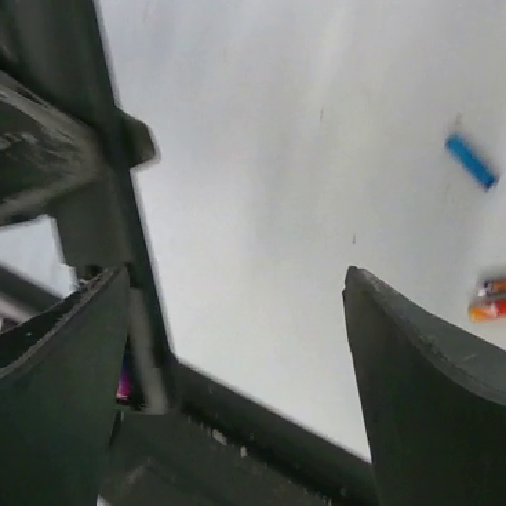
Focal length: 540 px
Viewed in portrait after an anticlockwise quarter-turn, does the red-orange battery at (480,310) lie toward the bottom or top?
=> Top
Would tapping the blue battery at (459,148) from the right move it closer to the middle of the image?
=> Yes
